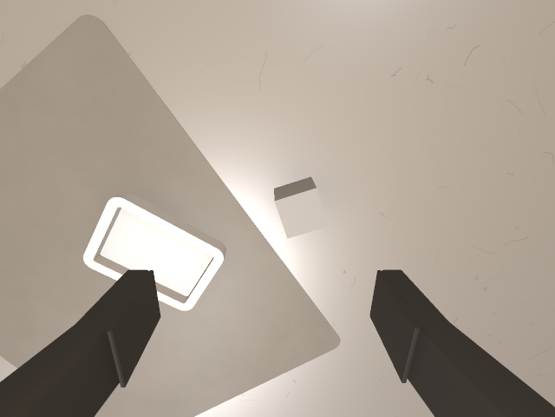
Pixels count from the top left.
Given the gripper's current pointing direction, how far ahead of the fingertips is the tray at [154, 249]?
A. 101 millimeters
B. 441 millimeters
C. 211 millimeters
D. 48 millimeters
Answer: A.
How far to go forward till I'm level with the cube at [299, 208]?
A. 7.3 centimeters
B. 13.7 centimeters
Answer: A.
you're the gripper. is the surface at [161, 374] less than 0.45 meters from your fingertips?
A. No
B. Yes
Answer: B.
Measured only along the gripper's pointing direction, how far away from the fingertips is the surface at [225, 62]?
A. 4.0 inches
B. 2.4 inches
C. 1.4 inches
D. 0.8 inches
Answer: A.
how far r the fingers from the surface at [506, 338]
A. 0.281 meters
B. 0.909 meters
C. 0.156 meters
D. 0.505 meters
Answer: A.
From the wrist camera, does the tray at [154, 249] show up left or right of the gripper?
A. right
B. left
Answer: B.
